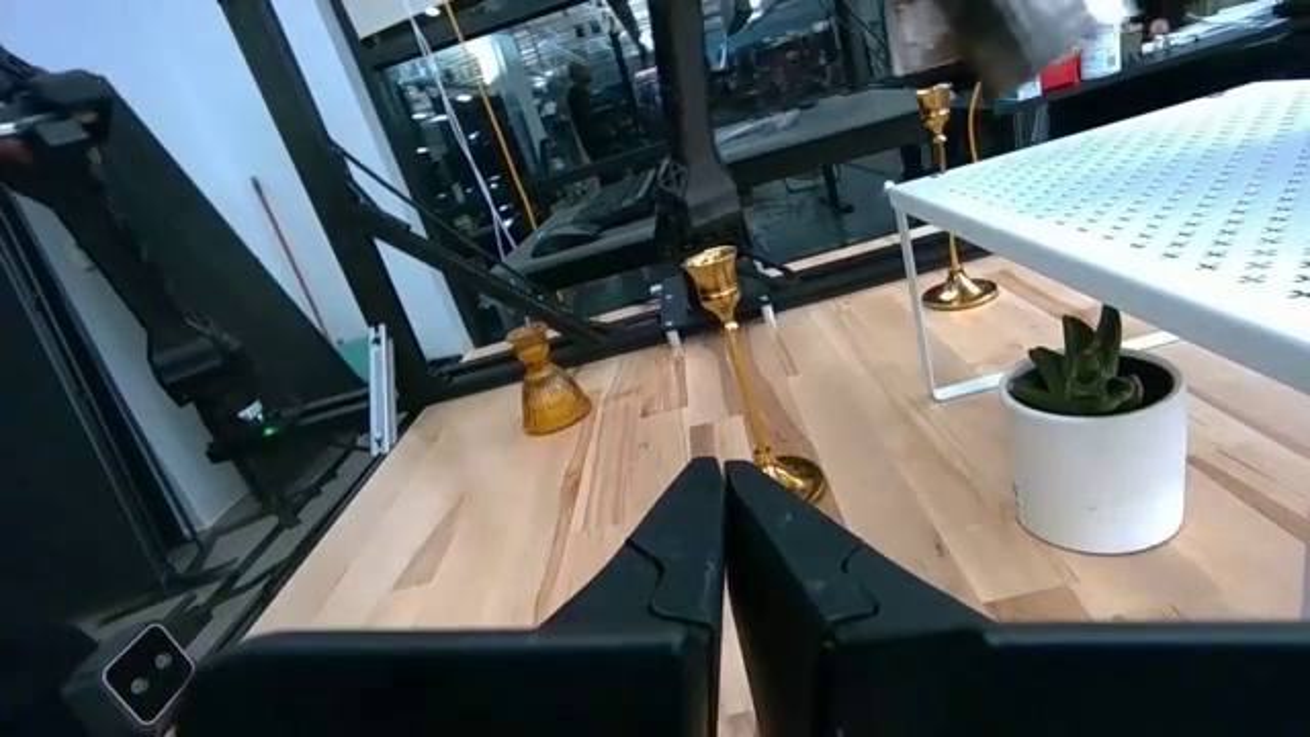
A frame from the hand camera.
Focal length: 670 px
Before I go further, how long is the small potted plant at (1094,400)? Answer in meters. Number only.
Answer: 0.11
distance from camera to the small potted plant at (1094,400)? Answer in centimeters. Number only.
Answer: 29
